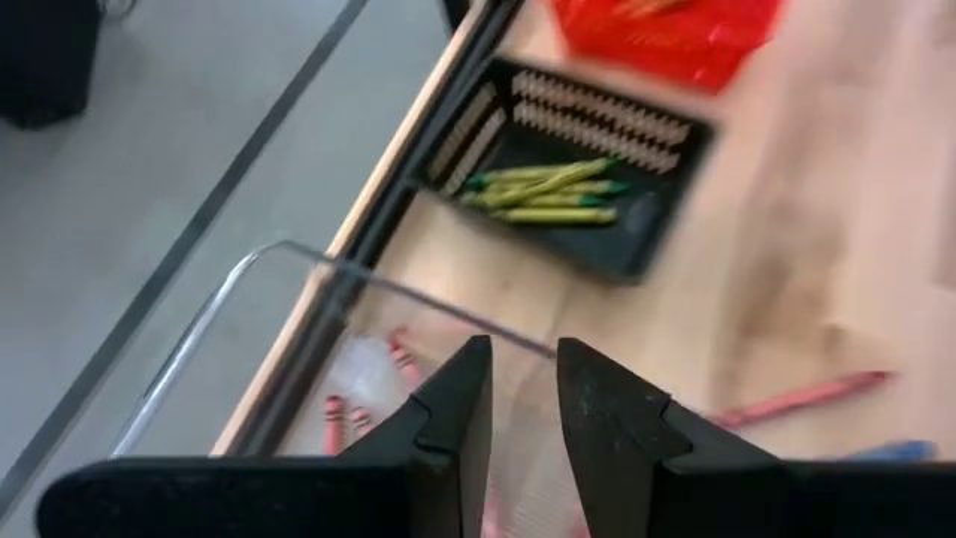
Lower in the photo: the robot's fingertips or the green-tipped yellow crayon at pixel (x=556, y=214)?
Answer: the robot's fingertips
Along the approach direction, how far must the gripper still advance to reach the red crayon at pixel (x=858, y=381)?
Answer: 123 millimetres
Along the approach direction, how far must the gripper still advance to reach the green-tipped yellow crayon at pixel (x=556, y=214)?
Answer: 214 millimetres
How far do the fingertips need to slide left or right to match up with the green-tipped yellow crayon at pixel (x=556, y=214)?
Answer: 37 millimetres right
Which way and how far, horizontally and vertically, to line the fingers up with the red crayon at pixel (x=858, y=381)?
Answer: 188 millimetres right / 85 millimetres down
